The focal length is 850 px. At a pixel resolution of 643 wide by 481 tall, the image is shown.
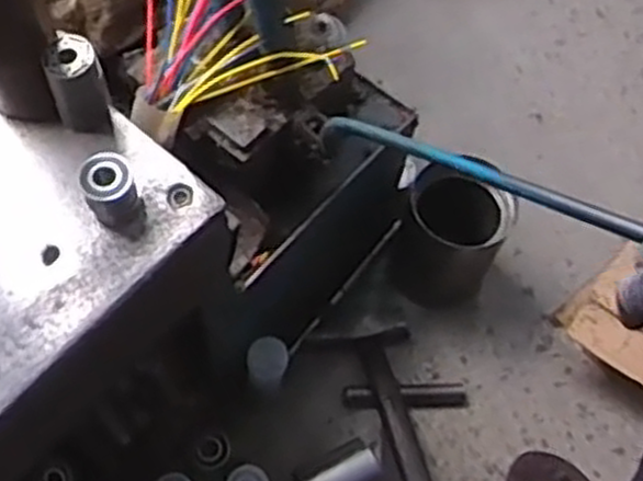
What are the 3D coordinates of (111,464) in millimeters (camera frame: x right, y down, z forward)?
(-223, 237, 902)

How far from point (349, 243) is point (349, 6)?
0.40 m

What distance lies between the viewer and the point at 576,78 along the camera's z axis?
1271mm

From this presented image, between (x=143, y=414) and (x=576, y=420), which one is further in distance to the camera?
(x=576, y=420)

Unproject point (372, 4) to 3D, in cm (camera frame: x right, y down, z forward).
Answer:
(7.7, -35.7, 128.8)

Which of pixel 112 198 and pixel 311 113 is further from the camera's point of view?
pixel 311 113

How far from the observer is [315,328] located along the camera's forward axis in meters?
1.05

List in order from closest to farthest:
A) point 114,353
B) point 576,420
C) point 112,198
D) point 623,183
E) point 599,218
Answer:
point 599,218, point 112,198, point 114,353, point 576,420, point 623,183

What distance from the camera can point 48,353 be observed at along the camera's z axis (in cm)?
57.9

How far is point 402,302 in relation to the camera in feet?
3.55

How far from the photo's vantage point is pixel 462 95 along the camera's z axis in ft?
3.97

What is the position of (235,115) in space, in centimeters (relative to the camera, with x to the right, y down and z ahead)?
(-7.9, -11.5, 77.7)

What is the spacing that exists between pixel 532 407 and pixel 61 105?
2.193 ft

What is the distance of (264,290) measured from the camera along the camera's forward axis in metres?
1.03

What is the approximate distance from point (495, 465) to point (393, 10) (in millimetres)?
669

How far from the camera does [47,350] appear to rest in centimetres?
57.9

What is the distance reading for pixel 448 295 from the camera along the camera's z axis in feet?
3.56

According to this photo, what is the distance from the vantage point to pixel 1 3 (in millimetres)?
558

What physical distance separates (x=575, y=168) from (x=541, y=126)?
7.6 cm

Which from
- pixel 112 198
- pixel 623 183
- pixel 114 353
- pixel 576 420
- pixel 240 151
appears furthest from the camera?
pixel 623 183

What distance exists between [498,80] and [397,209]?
0.30 meters

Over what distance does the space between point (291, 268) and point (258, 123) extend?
0.32 metres

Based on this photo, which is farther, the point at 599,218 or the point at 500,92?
the point at 500,92
